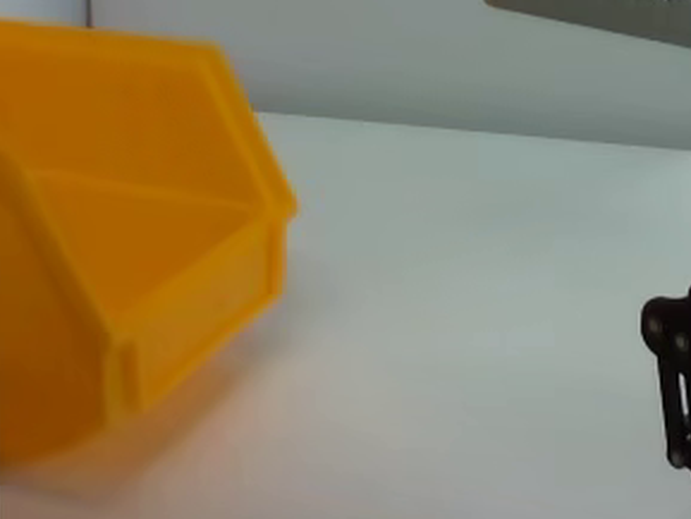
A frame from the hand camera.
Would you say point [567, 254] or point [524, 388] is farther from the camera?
point [567, 254]
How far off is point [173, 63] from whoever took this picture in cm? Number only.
56.0
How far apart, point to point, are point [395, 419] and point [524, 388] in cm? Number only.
5.8
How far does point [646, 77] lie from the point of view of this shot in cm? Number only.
86.3
